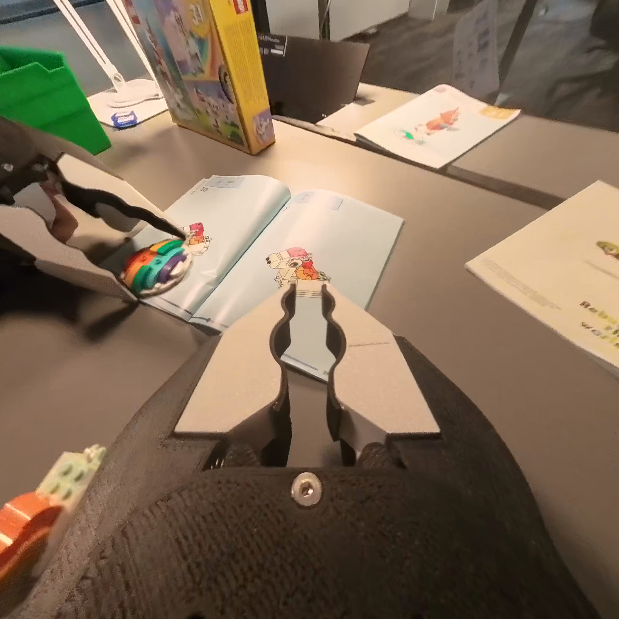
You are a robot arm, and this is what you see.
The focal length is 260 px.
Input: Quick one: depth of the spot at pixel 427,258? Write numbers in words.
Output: Two hundred sixteen millimetres.
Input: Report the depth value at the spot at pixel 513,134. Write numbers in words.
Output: Three hundred ten millimetres.
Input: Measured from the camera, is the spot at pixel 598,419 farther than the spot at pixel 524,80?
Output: Nope.
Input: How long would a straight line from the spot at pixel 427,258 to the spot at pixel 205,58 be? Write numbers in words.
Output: Three hundred seventeen millimetres.
